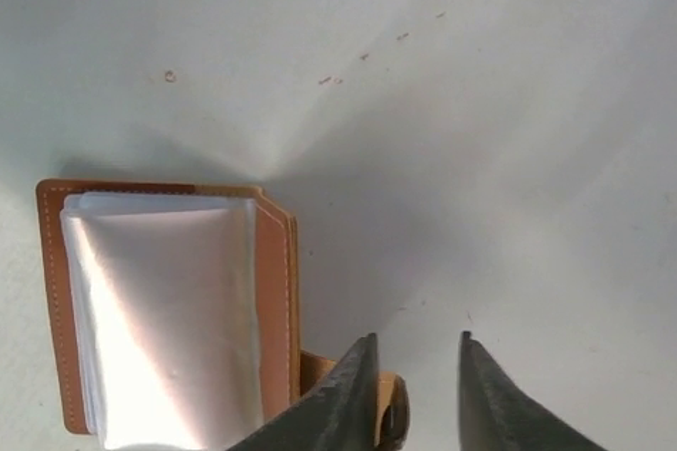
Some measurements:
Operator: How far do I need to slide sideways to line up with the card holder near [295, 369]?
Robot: left: 0.048 meters
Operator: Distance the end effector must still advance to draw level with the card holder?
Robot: 0.041 meters
